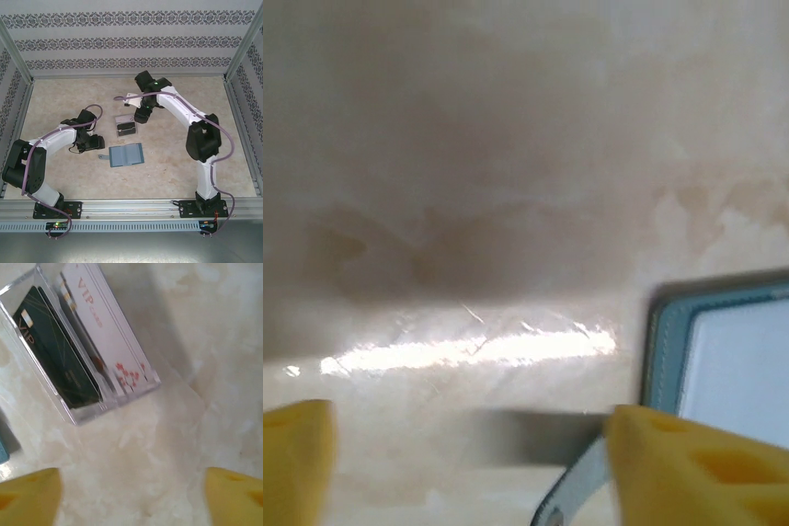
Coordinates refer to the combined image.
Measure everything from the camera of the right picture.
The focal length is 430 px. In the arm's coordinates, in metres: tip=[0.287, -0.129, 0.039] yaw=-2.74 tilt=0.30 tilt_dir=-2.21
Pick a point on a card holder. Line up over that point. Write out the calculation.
Card holder: pixel (743, 373)
Going straight down, the gripper lands at: (445, 361)
Offset right in the image ≈ 0.095 m
Offset up in the image ≈ -0.012 m
Image right, in the arm's axes = (cos(yaw), sin(yaw)) = (cos(-2.74), sin(-2.74)) = (-0.920, -0.391)
Image up, in the arm's axes = (-sin(yaw), cos(yaw)) = (0.391, -0.920)
Move = offset right × image right + offset up × image up = 0.095 × (-0.920, -0.391) + (-0.012) × (0.391, -0.920) = (-0.092, -0.026) m
Goal = tip + move = (0.287, -0.129) + (-0.092, -0.026) = (0.195, -0.155) m
Distance to move = √((-0.092)² + (-0.026)²) = 0.096 m
Lined up before moving (within 0.02 m)? 0.096 ≥ 0.02, so no
